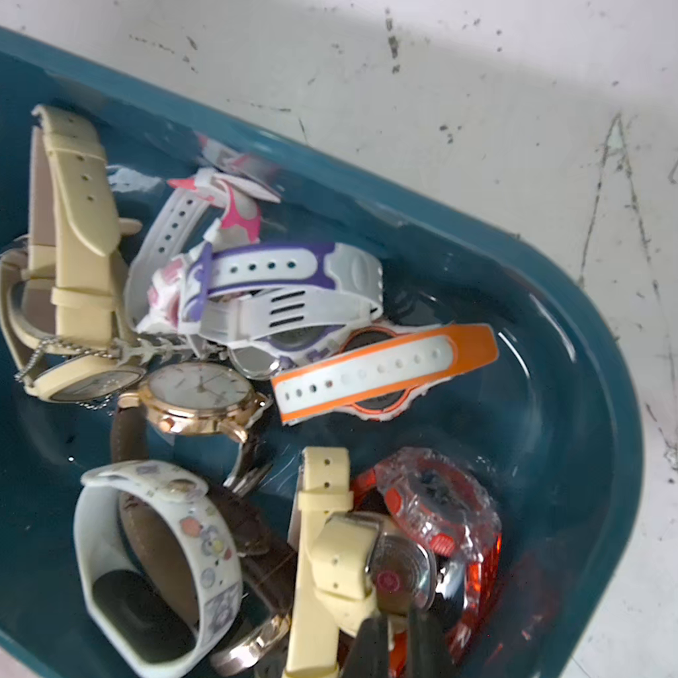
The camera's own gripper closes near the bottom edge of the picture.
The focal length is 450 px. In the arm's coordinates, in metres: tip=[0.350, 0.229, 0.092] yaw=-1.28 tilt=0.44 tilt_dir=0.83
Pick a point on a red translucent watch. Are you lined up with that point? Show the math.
Red translucent watch: pixel (439, 508)
Where the gripper would land: (425, 555)
Gap right in the picture ≈ 0.005 m
Gap up in the picture ≈ 0.015 m
Picture right, in the arm's axes = (cos(yaw), sin(yaw)) = (cos(-1.28), sin(-1.28)) = (0.287, -0.958)
Picture up, in the arm's axes = (-sin(yaw), cos(yaw)) = (0.958, 0.287)
Move = gap right × picture right + gap up × picture up = 0.005 × (0.287, -0.958) + 0.015 × (0.958, 0.287) = (0.016, 0.000) m
Goal = tip + move = (0.350, 0.229) + (0.016, 0.000) = (0.366, 0.229) m
Distance to move = √(0.016² + 0.000²) = 0.016 m
Lined up (within 0.02 m)? 0.016 < 0.02, so yes
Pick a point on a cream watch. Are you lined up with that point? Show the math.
Cream watch: pixel (332, 568)
Where the gripper would land: (425, 555)
Gap right in the picture ≈ -0.019 m
Gap up in the picture ≈ 0.007 m, ignoring height (the point only appears below the landing spot because of the viewpoint)
Picture right, in the arm's axes = (cos(yaw), sin(yaw)) = (cos(-1.28), sin(-1.28)) = (0.287, -0.958)
Picture up, in the arm's axes = (-sin(yaw), cos(yaw)) = (0.958, 0.287)
Move = gap right × picture right + gap up × picture up = -0.019 × (0.287, -0.958) + 0.007 × (0.958, 0.287) = (0.001, 0.020) m
Goal = tip + move = (0.350, 0.229) + (0.001, 0.020) = (0.351, 0.249) m
Distance to move = √(0.001² + 0.020²) = 0.02002 m
Lined up (within 0.02 m)? 0.02002 ≥ 0.02, so no
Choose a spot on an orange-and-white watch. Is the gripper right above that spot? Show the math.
Orange-and-white watch: pixel (381, 371)
Where the gripper would land: (425, 555)
Gap right in the picture ≈ -0.013 m
Gap up in the picture ≈ 0.052 m
Picture right, in the arm's axes = (cos(yaw), sin(yaw)) = (cos(-1.28), sin(-1.28)) = (0.287, -0.958)
Picture up, in the arm's axes = (-sin(yaw), cos(yaw)) = (0.958, 0.287)
Move = gap right × picture right + gap up × picture up = -0.013 × (0.287, -0.958) + 0.052 × (0.958, 0.287) = (0.046, 0.027) m
Goal = tip + move = (0.350, 0.229) + (0.046, 0.027) = (0.396, 0.256) m
Distance to move = √(0.046² + 0.027²) = 0.053 m
Lined up (within 0.02 m)? 0.053 ≥ 0.02, so no
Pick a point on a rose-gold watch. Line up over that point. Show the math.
Rose-gold watch: pixel (195, 396)
Where the gripper would land: (425, 555)
Gap right in the picture ≈ -0.080 m
Gap up in the picture ≈ 0.043 m
Picture right, in the arm's axes = (cos(yaw), sin(yaw)) = (cos(-1.28), sin(-1.28)) = (0.287, -0.958)
Picture up, in the arm's axes = (-sin(yaw), cos(yaw)) = (0.958, 0.287)
Move = gap right × picture right + gap up × picture up = -0.080 × (0.287, -0.958) + 0.043 × (0.958, 0.287) = (0.018, 0.089) m
Goal = tip + move = (0.350, 0.229) + (0.018, 0.089) = (0.368, 0.318) m
Distance to move = √(0.018² + 0.089²) = 0.091 m
Lined up before moving (within 0.02 m)? 0.091 ≥ 0.02, so no
